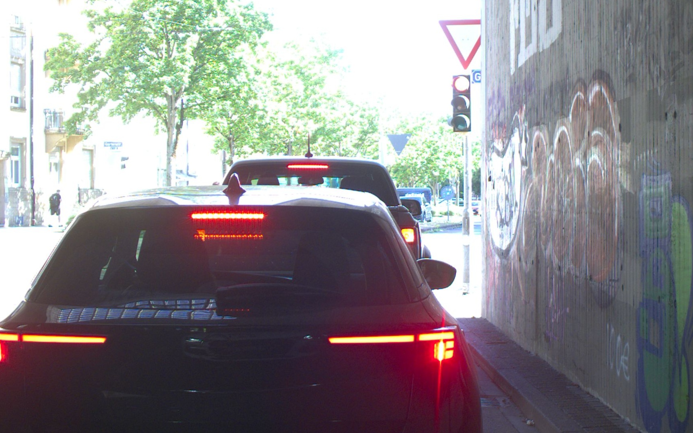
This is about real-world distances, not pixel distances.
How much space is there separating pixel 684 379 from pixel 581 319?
3.14 metres

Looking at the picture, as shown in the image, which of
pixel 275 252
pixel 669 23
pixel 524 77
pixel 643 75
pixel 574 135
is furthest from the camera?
pixel 524 77

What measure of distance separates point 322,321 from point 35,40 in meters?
57.7

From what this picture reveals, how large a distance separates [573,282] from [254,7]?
47.6 meters

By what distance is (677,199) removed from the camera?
7504 millimetres

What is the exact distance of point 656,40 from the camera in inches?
311

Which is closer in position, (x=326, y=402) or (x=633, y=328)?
(x=326, y=402)

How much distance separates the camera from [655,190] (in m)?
7.97

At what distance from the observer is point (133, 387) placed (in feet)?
14.2

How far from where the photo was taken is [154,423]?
429 cm

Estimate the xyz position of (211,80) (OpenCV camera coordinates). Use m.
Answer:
(-5.56, -5.57, 56.72)

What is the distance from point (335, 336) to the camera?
4336mm

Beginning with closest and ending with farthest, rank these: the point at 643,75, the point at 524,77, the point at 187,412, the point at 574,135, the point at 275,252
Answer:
the point at 187,412 < the point at 275,252 < the point at 643,75 < the point at 574,135 < the point at 524,77

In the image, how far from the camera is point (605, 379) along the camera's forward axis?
9.47 m

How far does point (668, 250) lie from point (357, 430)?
380cm

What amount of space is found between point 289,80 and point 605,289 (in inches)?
2263

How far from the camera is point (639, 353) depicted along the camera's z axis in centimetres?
840

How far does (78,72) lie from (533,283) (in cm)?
4484

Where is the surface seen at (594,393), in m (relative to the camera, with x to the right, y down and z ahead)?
(1.77, 1.26, 9.85)

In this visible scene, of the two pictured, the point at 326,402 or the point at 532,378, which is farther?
the point at 532,378

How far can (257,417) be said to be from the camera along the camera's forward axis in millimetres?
4224

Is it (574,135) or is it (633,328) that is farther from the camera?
(574,135)

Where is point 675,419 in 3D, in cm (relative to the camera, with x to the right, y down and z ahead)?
(179, 109, 749)
